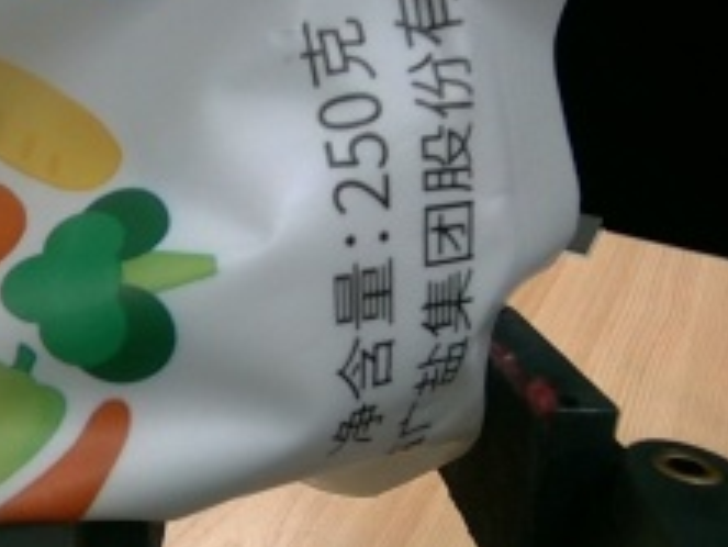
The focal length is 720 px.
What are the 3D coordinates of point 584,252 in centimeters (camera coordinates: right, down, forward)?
(10.7, -1.0, 38.3)

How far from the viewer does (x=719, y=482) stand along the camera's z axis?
7.4 centimetres

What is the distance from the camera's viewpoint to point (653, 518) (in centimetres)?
6.8

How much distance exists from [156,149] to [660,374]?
0.278 m

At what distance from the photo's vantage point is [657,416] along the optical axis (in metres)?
0.281

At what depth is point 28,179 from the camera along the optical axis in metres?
0.064

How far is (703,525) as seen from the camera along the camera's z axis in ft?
0.221

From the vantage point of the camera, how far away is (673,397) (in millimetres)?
292

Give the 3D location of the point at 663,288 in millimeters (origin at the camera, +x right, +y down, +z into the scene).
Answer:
(136, 7, 359)

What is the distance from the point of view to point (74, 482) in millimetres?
60

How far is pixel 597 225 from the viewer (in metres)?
0.406

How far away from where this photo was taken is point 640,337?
1.063ft

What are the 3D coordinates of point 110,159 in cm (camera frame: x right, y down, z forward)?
(-2.4, -1.1, 6.5)
